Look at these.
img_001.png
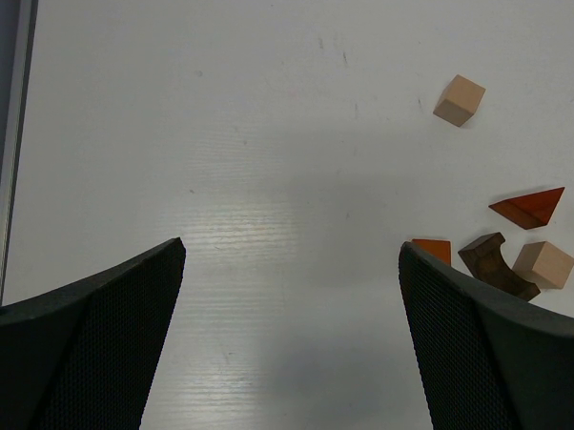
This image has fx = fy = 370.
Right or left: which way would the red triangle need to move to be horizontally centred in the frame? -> Left.
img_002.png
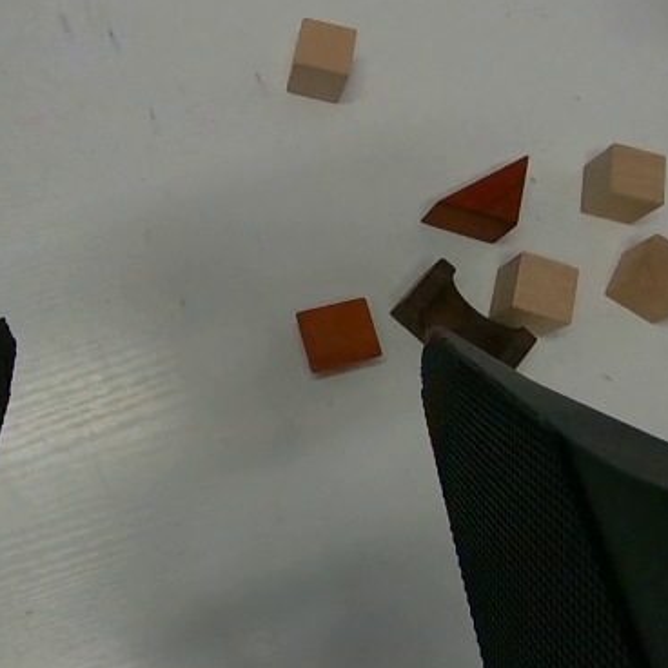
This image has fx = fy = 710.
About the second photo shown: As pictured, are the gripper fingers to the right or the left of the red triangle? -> Left.
